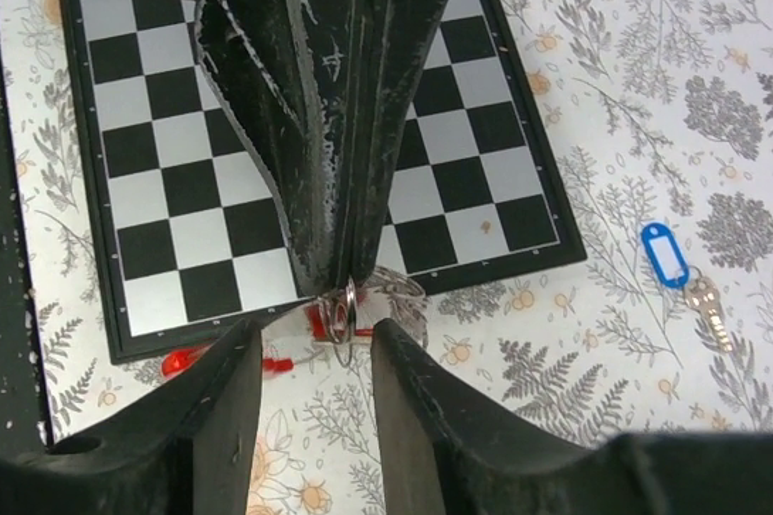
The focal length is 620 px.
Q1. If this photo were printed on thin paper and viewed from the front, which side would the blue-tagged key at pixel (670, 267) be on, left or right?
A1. Right.

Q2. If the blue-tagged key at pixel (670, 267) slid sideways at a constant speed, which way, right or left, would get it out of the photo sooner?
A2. Right.

